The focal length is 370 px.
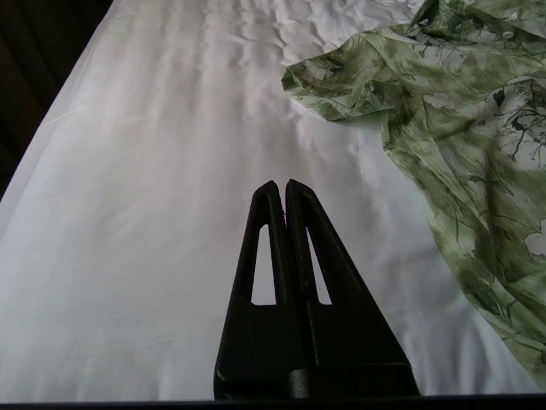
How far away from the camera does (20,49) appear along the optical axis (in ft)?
4.159

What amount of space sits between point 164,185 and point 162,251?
8.1cm

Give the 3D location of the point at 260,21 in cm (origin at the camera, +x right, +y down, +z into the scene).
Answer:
(-2.3, -32.8, 66.8)

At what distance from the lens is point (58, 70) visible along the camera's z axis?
4.985ft

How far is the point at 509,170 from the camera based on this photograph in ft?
1.297

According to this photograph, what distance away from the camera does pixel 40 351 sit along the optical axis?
256 millimetres

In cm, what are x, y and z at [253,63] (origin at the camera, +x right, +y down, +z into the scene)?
(-3.1, -21.5, 56.9)

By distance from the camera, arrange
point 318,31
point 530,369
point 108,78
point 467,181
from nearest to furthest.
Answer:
point 530,369, point 467,181, point 108,78, point 318,31

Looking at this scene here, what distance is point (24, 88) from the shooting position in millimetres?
1203

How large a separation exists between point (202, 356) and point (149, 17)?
0.630 m

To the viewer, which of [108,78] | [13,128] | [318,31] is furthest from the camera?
[13,128]

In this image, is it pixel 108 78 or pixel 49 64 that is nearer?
pixel 108 78

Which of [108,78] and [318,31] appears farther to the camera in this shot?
[318,31]

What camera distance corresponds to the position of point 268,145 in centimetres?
43.4

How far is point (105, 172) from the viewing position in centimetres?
38.4

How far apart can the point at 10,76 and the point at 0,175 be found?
334 mm

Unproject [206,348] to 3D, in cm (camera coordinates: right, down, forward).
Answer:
(-4.9, 10.6, 27.0)

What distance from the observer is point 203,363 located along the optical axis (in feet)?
0.858

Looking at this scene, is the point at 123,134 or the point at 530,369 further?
the point at 123,134

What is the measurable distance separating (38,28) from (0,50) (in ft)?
1.189

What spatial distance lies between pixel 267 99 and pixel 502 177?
28.9 cm

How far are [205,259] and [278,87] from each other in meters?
0.295

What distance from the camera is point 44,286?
0.291 meters
